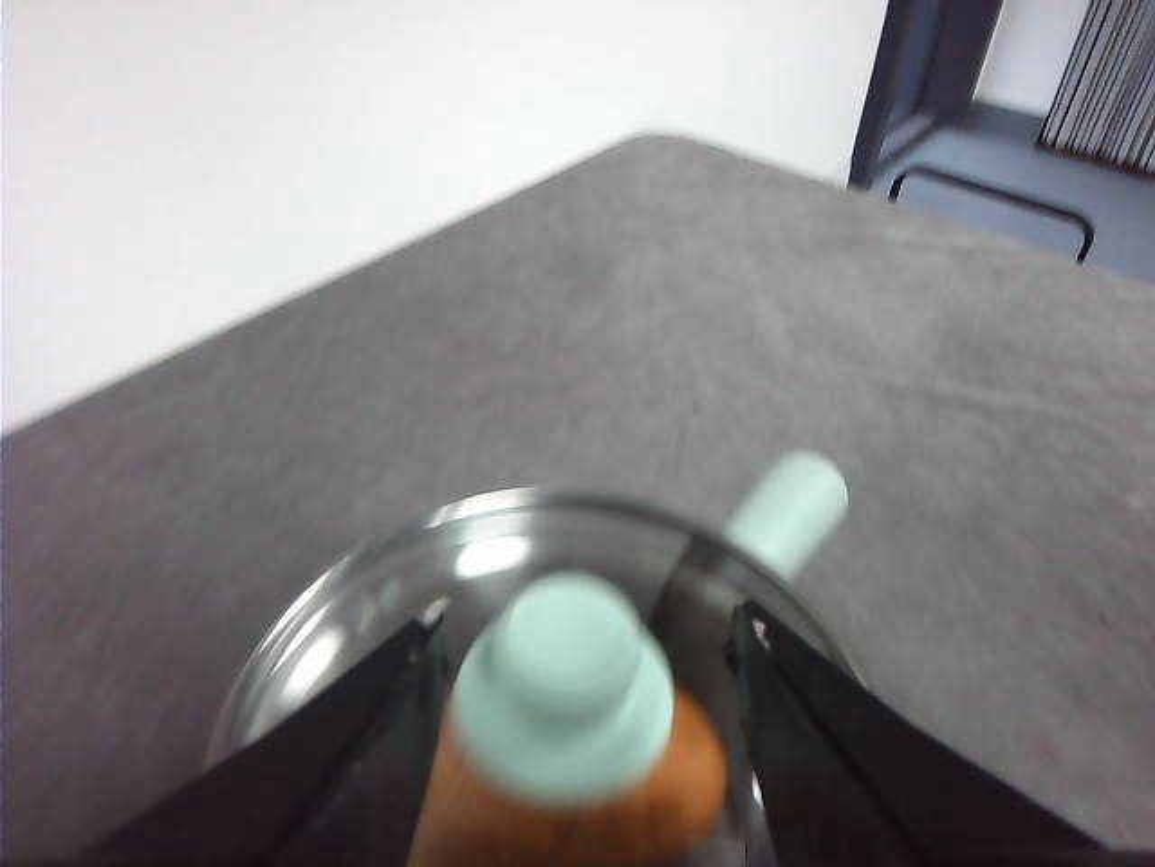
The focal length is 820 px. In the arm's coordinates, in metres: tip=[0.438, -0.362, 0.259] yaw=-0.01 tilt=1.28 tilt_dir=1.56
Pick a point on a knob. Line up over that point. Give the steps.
Knob: at (562, 696)
Going straight down, the gripper lands at: (594, 799)
Error right in the picture ≈ -0.006 m
Error up in the picture ≈ 0.011 m
Picture right, in the arm's axes = (cos(yaw), sin(yaw)) = (cos(-0.01), sin(-0.01)) = (1.000, -0.010)
Picture up, in the arm's axes = (-sin(yaw), cos(yaw)) = (0.010, 1.000)
Move = error right · picture right + error up · picture up = -0.006 · (1.000, -0.010) + 0.011 · (0.010, 1.000) = (-0.006, 0.011) m
Goal = tip + move = (0.438, -0.362) + (-0.006, 0.011) = (0.432, -0.351) m
Length of the move = √((-0.006)² + 0.011²) = 0.013 m
Lined up to begin with (within 0.02 m)? 0.013 < 0.02, so yes
